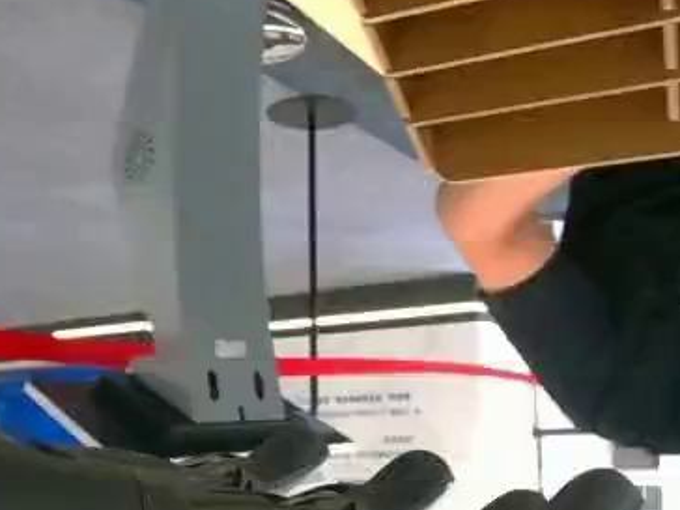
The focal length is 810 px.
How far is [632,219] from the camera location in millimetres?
856

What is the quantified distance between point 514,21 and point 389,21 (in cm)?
4.3

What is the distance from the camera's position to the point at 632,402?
0.84 metres

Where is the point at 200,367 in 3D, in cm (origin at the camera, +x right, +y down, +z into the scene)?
(-23.1, 18.9, 135.8)

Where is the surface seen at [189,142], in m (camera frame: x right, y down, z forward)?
(-0.264, -0.196, 1.461)

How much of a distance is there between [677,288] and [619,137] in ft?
1.99

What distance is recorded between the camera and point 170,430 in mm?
1310

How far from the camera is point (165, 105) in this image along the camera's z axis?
1.46 metres

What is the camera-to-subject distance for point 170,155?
4.691 ft

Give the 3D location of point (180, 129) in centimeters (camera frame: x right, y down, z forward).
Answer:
(-27.7, -21.7, 144.8)

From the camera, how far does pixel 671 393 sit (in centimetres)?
83.3

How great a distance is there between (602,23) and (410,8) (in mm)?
62

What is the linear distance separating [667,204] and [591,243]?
9.0 cm

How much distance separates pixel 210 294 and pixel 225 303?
0.03 metres

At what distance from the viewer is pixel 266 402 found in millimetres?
1426

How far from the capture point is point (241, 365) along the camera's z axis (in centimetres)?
141.5

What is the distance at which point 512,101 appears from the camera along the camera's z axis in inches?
11.39
